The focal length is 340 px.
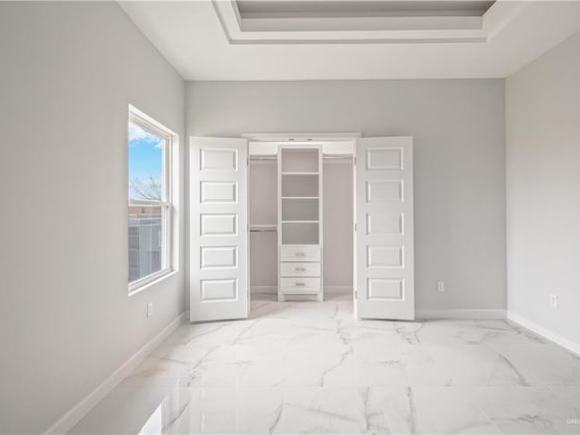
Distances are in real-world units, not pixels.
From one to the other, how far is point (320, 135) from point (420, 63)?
4.26ft

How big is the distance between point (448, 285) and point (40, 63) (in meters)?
4.20

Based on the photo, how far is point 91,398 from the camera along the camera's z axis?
221cm

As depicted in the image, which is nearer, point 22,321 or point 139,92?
point 22,321

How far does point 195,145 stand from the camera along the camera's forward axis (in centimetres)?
391

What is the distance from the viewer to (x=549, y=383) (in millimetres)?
2434

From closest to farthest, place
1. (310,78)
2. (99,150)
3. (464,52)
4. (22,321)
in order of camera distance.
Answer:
1. (22,321)
2. (99,150)
3. (464,52)
4. (310,78)

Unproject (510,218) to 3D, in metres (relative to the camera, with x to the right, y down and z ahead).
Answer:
(2.56, 0.01, 3.89)

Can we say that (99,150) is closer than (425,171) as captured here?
Yes

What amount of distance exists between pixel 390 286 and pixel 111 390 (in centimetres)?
288

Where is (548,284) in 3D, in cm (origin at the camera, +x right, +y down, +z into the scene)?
(257, 66, 331)

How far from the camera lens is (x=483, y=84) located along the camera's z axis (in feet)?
13.0

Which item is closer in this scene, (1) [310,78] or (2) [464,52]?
(2) [464,52]

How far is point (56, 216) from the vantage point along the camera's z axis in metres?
1.92

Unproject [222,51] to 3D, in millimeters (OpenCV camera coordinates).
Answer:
(-664, -1631, 3359)

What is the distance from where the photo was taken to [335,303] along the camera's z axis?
476 cm

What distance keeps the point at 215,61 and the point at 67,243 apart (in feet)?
7.99

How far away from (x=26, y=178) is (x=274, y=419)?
74.1 inches

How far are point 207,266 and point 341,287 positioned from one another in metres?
2.41

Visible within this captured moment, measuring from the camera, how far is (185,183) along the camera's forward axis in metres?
4.04

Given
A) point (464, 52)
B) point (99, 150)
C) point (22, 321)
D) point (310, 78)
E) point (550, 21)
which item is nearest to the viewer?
point (22, 321)

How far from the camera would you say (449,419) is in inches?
79.8

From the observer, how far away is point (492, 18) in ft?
9.63
